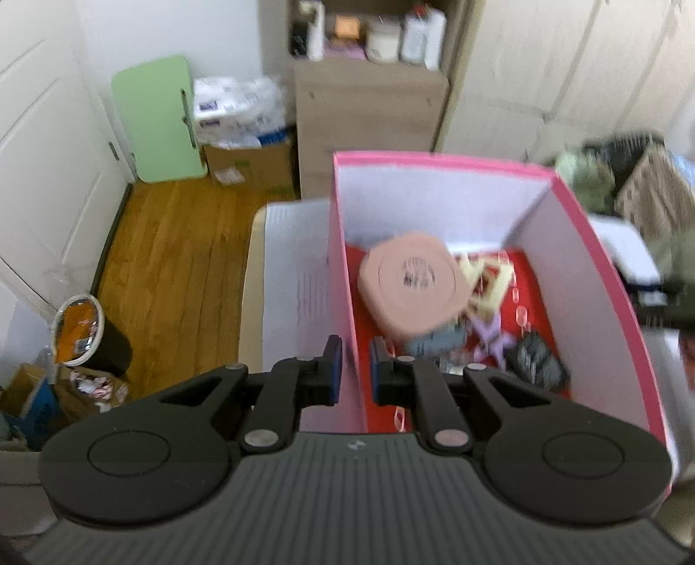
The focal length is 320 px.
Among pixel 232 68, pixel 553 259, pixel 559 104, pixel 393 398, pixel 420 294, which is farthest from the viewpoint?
pixel 232 68

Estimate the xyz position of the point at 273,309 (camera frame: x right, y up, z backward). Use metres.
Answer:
(-0.067, -0.033, -0.263)

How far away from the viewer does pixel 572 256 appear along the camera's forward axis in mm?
235

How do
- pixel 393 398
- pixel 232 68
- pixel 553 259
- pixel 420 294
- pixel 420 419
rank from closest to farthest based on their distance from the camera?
pixel 420 419, pixel 393 398, pixel 420 294, pixel 553 259, pixel 232 68

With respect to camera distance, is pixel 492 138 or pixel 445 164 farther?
pixel 492 138

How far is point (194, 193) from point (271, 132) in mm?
462

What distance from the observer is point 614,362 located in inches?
7.10

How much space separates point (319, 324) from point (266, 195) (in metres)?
1.132

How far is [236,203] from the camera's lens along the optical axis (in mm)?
1249

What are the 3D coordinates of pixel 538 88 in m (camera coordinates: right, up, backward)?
(0.587, 0.575, -0.792)

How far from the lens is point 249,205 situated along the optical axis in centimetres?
124.7

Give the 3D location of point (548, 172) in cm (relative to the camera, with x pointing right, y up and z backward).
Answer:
(17.4, 8.7, -24.5)

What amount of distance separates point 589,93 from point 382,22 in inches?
29.17

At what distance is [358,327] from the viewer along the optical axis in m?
0.229

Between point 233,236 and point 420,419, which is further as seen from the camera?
point 233,236

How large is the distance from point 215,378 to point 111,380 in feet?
3.207

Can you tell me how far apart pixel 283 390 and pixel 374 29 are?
3.204 feet

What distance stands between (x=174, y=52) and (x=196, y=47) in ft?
0.316

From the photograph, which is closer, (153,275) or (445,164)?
(445,164)

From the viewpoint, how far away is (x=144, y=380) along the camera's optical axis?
0.840 meters

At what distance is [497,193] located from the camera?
26.4 centimetres

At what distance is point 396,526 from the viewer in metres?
0.038

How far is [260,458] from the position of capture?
0.053m
